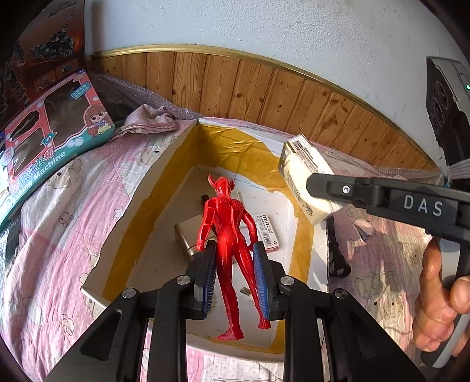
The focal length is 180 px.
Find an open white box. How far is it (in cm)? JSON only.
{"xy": [164, 158], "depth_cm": 23.4}
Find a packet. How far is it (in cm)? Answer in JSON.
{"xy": [305, 176], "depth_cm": 14.1}
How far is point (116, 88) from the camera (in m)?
0.395
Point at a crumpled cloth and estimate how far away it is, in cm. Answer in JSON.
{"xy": [149, 122], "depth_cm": 39.7}
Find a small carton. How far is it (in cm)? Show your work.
Location: (265, 231)
Edge pixels: (258, 214), (272, 251)
Size in the image = √((272 - 258)² + (251 - 214)²) = 40 px
Real size ≈ 7.0 cm
Distance = focal length · real size / size in the image = 180 · 7.0 / 40 = 31.5 cm
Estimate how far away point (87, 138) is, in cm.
28.4
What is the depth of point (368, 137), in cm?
49.7
